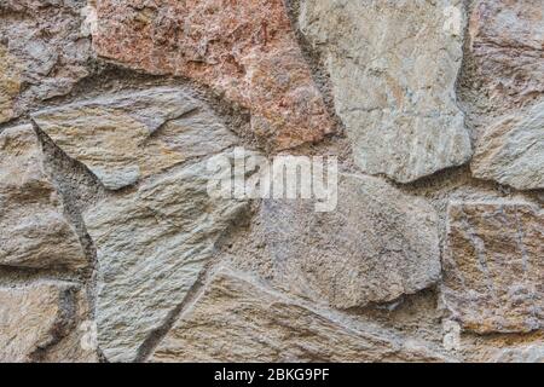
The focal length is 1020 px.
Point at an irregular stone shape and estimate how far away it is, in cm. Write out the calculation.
Pixel: (276, 330)
Edge pixels: (179, 321), (450, 359)
Span in the image = sqrt((450 - 179)^2 + (359 - 321)^2) = 274 px
Physical span: about 35.0 cm
Distance from the camera = focal length * physical span / span in the image = 1020 * 35.0 / 274 = 130.3 cm
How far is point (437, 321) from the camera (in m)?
1.299
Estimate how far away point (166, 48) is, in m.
1.329
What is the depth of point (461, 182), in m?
1.300
